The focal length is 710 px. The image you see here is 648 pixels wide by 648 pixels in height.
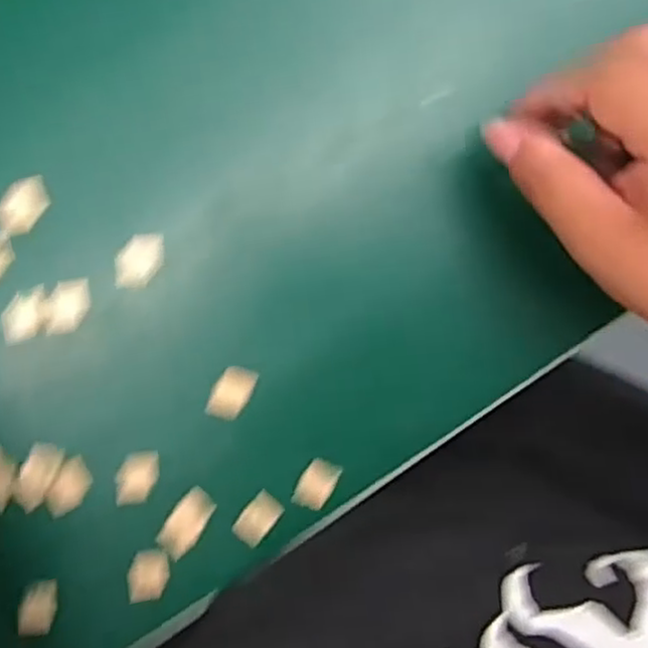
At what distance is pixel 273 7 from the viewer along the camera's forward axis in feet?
1.388

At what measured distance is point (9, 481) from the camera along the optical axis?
13.22 inches

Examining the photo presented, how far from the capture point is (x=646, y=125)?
0.858 ft

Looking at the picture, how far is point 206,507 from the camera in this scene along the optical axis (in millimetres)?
350

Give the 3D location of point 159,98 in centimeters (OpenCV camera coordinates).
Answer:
(-9.8, -13.3, 41.0)

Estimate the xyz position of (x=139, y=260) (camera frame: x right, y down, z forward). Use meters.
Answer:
(-0.089, -0.031, 0.334)

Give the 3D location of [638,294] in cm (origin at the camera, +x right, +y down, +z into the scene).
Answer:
(12.0, -1.2, 28.7)

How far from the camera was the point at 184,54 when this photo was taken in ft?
1.341

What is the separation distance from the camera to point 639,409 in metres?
0.473

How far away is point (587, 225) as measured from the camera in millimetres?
284

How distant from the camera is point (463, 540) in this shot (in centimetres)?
33.0

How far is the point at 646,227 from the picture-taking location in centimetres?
27.3
